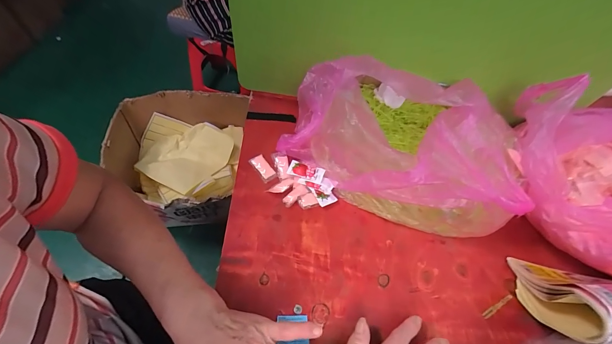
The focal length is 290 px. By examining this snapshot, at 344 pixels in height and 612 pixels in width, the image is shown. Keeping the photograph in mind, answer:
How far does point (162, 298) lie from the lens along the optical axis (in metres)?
0.29

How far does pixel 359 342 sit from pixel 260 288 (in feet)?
0.44

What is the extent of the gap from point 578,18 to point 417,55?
0.596ft

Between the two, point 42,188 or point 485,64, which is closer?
point 42,188

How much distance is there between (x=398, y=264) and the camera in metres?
0.40

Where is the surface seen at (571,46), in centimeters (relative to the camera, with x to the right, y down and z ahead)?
(33.3, -15.7, 36.0)

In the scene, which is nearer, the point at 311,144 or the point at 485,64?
the point at 485,64

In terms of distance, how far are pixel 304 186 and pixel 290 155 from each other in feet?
0.21

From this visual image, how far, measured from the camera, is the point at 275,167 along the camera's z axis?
46.3 cm

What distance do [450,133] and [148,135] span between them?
45.64 inches

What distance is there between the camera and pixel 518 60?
1.201ft

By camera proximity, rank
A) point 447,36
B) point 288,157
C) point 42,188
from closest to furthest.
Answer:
1. point 42,188
2. point 447,36
3. point 288,157

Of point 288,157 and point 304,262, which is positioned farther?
point 288,157

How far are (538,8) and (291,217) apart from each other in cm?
36.4

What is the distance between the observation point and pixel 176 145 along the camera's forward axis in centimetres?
113.4

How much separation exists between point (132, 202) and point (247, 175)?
16.8 centimetres

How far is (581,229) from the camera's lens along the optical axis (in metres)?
0.34

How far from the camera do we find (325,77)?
41.2 centimetres

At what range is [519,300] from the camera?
0.39 meters

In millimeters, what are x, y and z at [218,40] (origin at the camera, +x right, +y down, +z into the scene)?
(-350, -526, 1147)

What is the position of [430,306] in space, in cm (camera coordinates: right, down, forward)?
(16.2, 17.5, 37.3)

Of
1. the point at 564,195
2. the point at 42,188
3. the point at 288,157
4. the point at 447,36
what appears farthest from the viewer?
the point at 288,157

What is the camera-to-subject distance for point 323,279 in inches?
14.98
